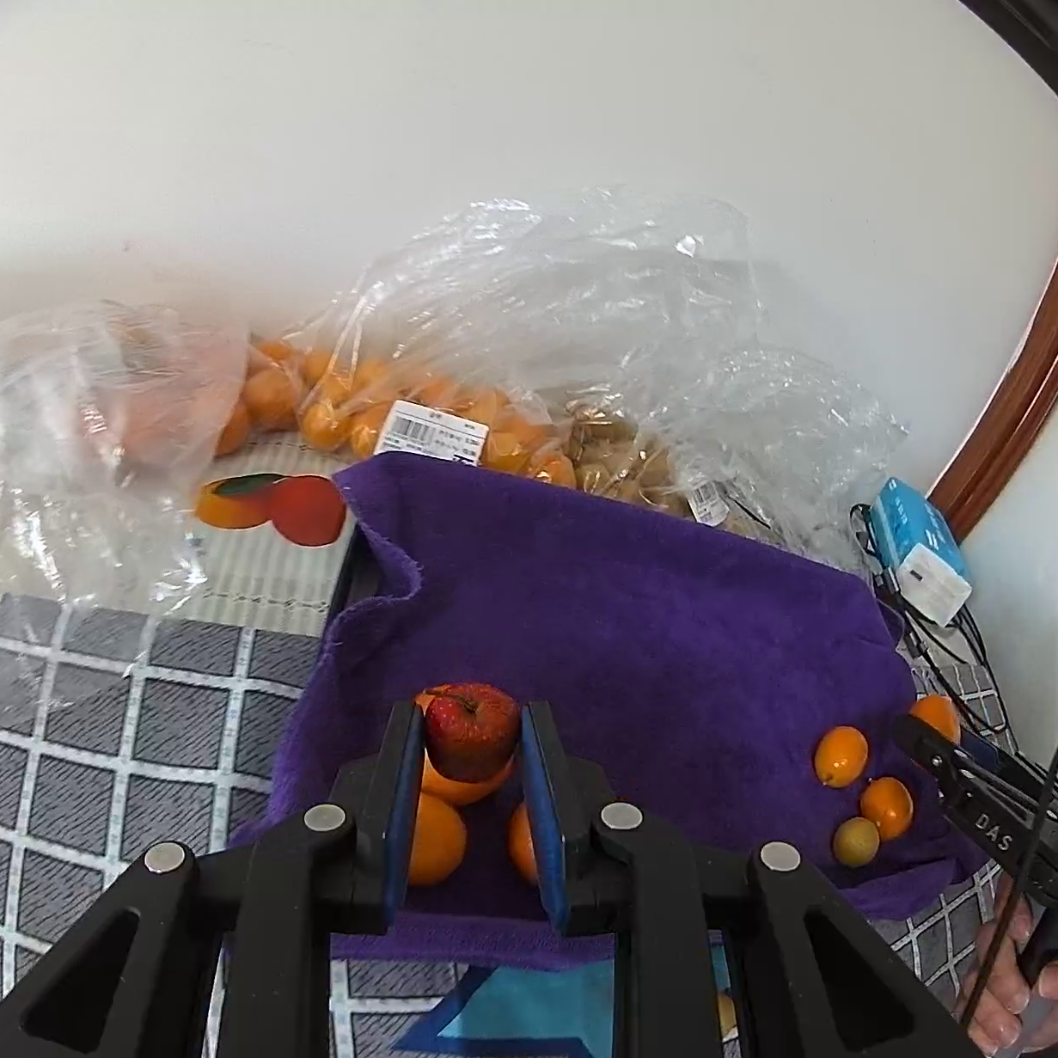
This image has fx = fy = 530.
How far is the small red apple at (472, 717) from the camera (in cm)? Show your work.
Physical size ~ 2.2 cm
Endpoints: (472, 682), (472, 782)
Apparent size = 782 - 682 = 100 px
Depth = focal length * physical size / apparent size = 530 * 2.2 / 100 = 11.7 cm
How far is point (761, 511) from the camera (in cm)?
31.3
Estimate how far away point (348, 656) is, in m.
0.18
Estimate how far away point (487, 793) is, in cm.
17.4
